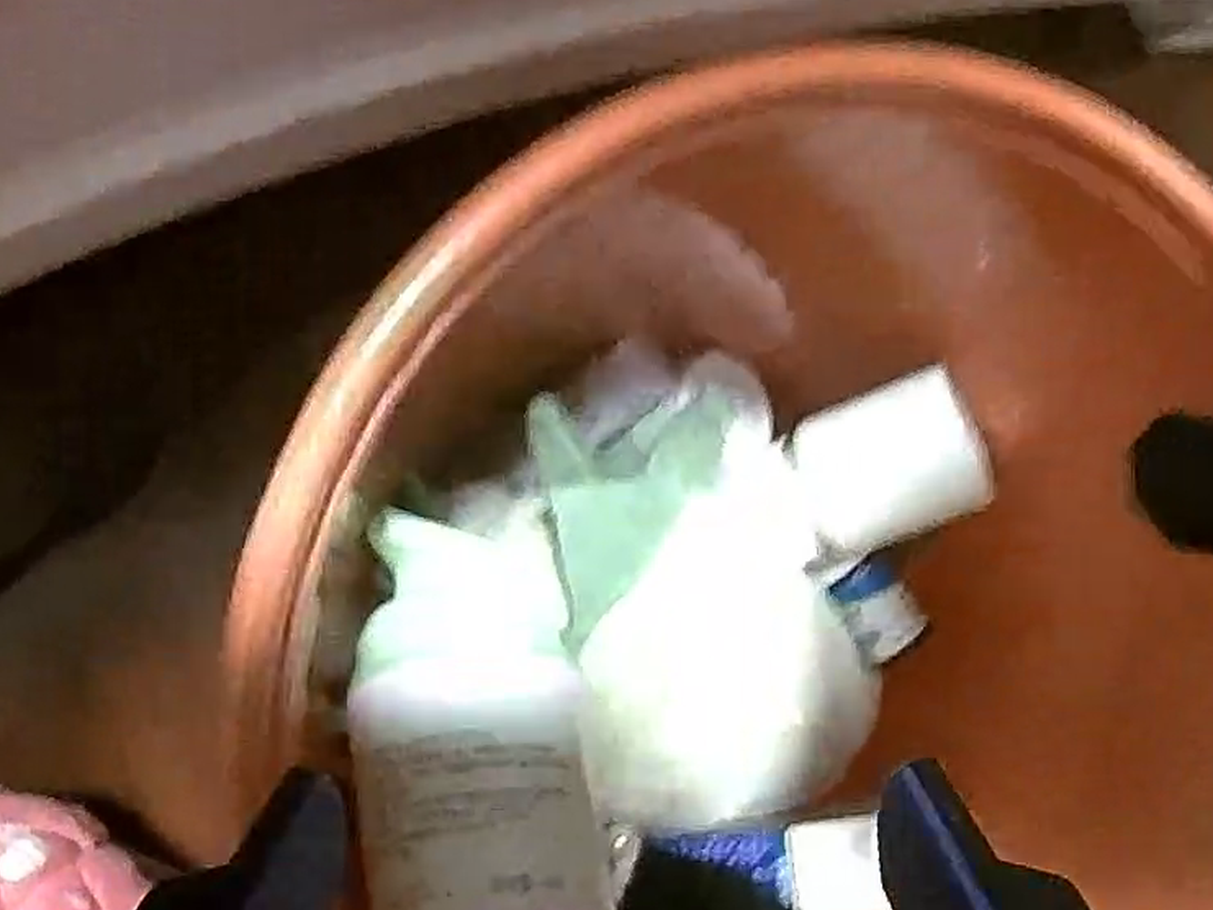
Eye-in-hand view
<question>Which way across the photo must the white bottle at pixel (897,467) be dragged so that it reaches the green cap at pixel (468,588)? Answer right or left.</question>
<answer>Left</answer>
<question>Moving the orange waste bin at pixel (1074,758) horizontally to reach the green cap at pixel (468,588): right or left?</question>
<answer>Left</answer>
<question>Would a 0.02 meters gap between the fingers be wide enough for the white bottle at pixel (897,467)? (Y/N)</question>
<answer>N</answer>
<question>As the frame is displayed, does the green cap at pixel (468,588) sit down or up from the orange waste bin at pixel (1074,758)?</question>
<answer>Up</answer>
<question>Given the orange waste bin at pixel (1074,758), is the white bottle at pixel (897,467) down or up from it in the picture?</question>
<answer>Up</answer>
